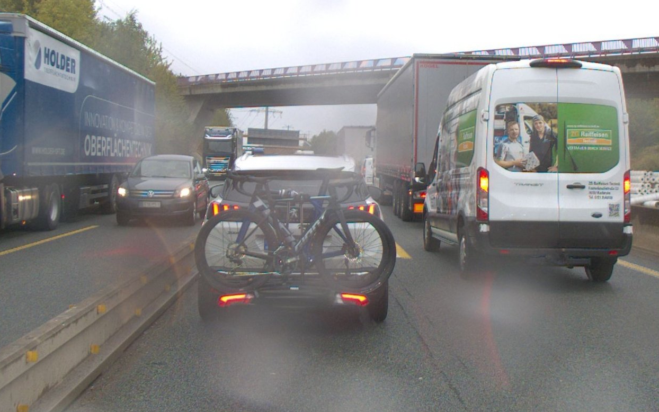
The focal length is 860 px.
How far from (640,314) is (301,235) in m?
3.99

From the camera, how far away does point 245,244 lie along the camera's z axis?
712cm

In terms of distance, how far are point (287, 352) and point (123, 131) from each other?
18599mm

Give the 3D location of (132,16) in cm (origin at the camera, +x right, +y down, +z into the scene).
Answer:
(-1404, -1284, 6064)

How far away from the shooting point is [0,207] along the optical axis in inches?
592

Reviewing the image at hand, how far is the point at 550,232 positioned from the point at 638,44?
161ft

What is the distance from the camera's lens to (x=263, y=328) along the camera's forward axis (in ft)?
23.0

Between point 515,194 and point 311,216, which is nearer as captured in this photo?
point 311,216

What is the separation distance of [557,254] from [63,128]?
470 inches

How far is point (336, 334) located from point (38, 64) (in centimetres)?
1222

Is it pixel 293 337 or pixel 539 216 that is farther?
pixel 539 216

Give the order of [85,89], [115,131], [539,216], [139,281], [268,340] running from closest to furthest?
[268,340] → [139,281] → [539,216] → [85,89] → [115,131]

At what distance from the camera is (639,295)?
10202 mm

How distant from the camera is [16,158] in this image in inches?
632

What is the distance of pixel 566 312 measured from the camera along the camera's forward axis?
9.12 metres

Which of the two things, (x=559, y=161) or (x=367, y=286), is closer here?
(x=367, y=286)

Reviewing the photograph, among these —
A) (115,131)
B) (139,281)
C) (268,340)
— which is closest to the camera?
(268,340)

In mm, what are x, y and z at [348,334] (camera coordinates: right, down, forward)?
(150, 975, 6881)

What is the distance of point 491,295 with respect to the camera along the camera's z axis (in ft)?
33.4

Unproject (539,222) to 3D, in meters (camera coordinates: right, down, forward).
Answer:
(2.54, 0.19, 10.33)

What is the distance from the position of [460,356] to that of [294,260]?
1513 millimetres

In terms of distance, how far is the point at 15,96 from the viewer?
14745 millimetres

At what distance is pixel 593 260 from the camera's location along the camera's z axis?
1029cm
